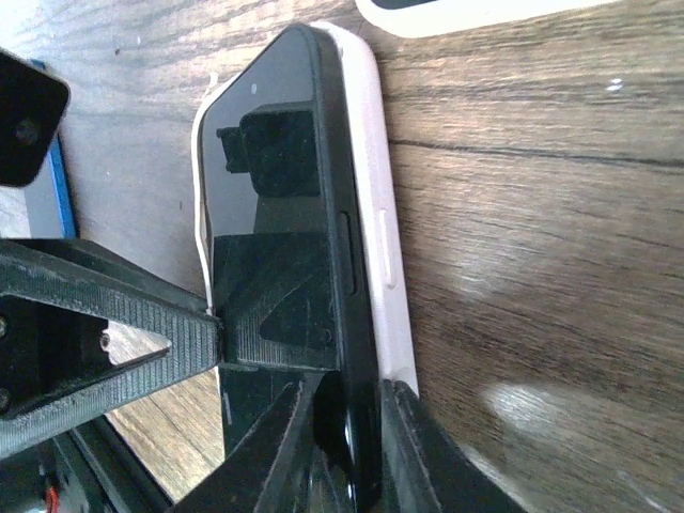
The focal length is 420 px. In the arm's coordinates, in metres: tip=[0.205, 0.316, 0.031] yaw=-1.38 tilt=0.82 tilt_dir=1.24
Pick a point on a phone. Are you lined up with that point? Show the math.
Phone: at (273, 246)
Where the gripper would land if lowered vertically: (346, 407)
Gap right in the image ≈ -0.026 m
Gap up in the image ≈ 0.037 m
Image right, in the arm's axes = (cos(yaw), sin(yaw)) = (cos(-1.38), sin(-1.38)) = (0.190, -0.982)
Image up, in the arm's axes = (-sin(yaw), cos(yaw)) = (0.982, 0.190)
Move = gap right · image right + gap up · image up = -0.026 · (0.190, -0.982) + 0.037 · (0.982, 0.190) = (0.031, 0.033) m
Target = tip + move = (0.205, 0.316) + (0.031, 0.033) = (0.236, 0.349) m
Length of the move = √(0.031² + 0.033²) = 0.045 m
Lined up (within 0.02 m)? 0.045 ≥ 0.02, so no
